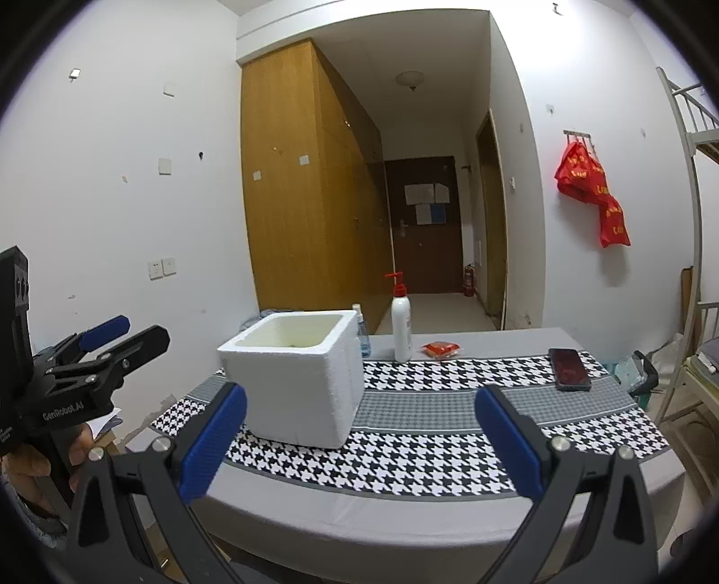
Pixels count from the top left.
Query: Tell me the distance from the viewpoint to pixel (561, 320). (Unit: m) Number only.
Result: 1.29
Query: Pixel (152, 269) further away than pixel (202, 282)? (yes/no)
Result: No
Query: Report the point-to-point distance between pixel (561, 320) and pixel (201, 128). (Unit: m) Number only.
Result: 2.43
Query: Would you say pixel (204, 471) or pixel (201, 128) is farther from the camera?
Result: pixel (201, 128)
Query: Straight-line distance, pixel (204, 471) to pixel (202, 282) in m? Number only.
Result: 1.57
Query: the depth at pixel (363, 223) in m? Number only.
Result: 2.54
